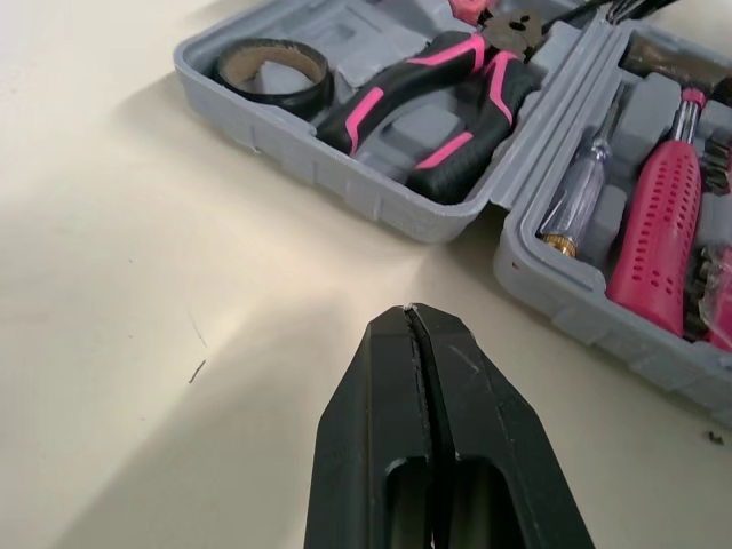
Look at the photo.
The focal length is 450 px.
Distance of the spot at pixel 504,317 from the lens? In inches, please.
5.2 inches
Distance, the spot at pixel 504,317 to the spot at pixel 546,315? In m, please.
0.012 metres
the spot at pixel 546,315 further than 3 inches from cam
yep
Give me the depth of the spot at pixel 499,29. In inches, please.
7.9 inches
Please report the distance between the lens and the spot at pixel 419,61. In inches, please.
6.7 inches
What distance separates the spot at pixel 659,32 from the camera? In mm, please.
229 millimetres
